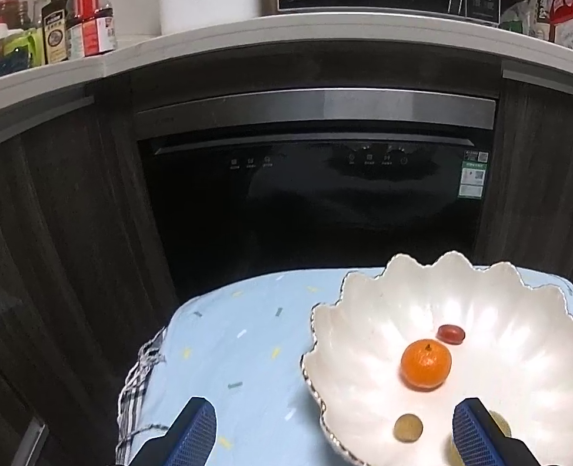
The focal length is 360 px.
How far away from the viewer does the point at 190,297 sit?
28.78 inches

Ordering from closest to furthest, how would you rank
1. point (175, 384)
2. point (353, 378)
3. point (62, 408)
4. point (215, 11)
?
point (353, 378) → point (175, 384) → point (62, 408) → point (215, 11)

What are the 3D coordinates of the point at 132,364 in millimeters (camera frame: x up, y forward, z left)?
(-228, 598, 294)

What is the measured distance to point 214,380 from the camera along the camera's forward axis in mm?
323

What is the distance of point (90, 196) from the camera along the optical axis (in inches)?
20.40

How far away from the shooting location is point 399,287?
14.11 inches

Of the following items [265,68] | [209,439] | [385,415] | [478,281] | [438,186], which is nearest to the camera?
[209,439]

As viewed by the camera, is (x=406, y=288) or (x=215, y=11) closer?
(x=406, y=288)

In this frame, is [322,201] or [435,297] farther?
[322,201]

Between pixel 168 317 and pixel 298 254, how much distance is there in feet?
1.072

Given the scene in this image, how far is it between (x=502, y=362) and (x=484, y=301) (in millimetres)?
70

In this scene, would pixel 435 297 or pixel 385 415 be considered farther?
pixel 435 297

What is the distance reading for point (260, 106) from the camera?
0.531 metres

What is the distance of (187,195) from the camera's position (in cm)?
61.9

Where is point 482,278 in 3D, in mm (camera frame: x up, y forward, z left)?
(-43, 346, -211)

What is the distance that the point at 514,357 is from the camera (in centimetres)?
29.5

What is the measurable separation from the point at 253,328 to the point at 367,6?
0.614m

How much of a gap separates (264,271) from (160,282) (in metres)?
0.220

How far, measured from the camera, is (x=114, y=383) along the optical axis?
53.0 centimetres

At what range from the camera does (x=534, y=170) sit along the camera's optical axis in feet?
1.665

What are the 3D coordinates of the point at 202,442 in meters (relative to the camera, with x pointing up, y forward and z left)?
(-0.061, 0.093, 0.027)

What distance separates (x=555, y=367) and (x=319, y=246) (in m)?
0.441

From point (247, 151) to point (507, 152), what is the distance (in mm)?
422
